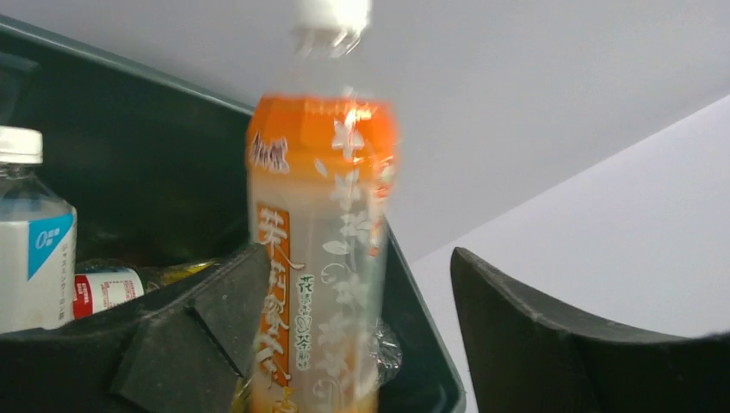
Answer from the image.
Which side would I find the bottle located at column 36, row 214 on relative to my fingers, left or right?
=> Left.
Measure the gap from the fingertips to the bin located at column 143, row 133. I need it in centimeters. No need to be exact. Don't use digits.
=> Nineteen centimetres.
What's the along-axis gap between the gripper tips and the bottle located at column 36, row 214 in centimeters? No need to be exact. Don't use digits.
=> Three centimetres.
